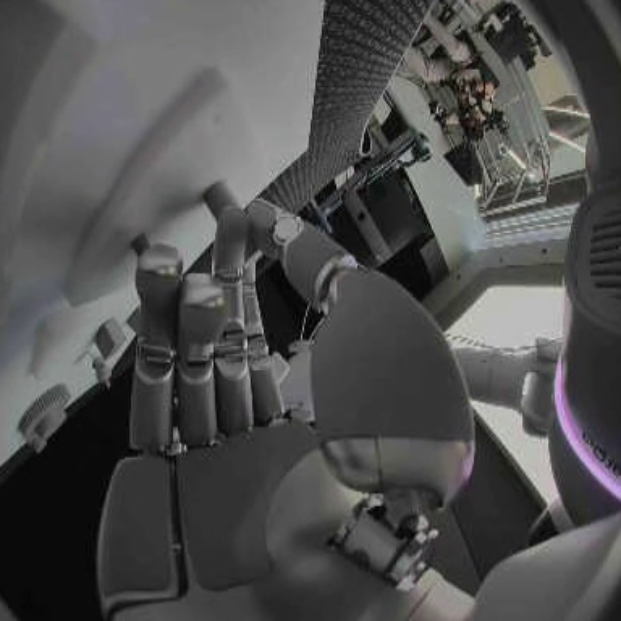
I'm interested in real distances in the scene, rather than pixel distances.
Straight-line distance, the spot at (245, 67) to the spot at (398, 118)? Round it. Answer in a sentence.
The distance from the spot at (245, 67) to the spot at (398, 118) is 119 cm.
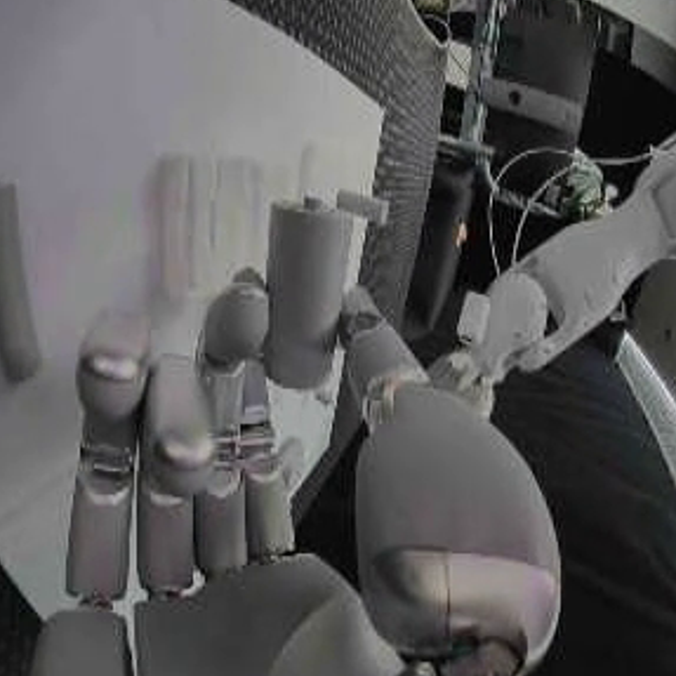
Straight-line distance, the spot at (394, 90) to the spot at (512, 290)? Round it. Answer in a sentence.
The distance from the spot at (394, 90) to the spot at (512, 290) is 23 cm.
